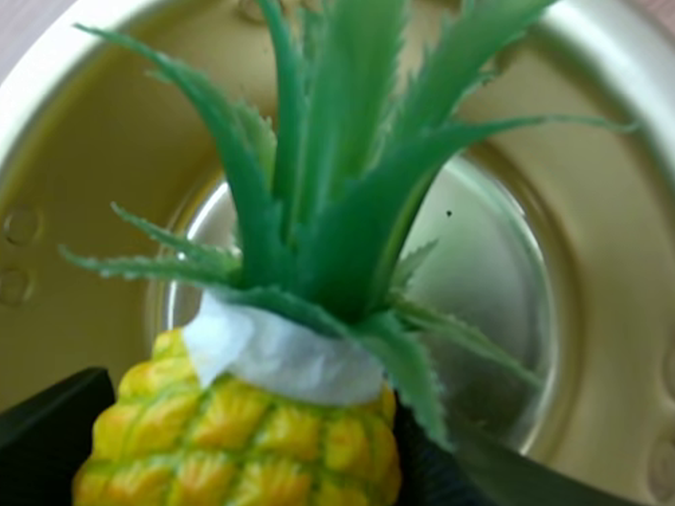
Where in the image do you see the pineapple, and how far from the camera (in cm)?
(235, 459), 7.4 cm

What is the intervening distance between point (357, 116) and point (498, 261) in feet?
0.29

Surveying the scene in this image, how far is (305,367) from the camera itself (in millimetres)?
82

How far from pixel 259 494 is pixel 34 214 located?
10.0cm

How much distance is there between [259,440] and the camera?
7.6 cm

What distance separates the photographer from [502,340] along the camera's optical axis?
14.9 centimetres

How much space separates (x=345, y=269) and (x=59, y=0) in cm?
19.9

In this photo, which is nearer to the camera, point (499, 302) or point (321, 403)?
point (321, 403)

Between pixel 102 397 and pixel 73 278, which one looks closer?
pixel 102 397

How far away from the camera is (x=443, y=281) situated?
0.15m

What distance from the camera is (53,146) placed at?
12.6 cm

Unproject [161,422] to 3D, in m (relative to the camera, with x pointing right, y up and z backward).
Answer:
(-0.027, -0.026, -0.077)

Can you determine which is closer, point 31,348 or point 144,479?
point 144,479

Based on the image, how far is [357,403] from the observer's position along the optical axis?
0.09m

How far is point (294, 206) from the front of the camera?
0.267ft

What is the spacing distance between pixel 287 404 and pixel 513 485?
1.30 inches

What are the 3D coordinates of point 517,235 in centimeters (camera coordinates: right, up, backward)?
(5.1, 0.5, -15.0)

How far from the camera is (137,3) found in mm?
114
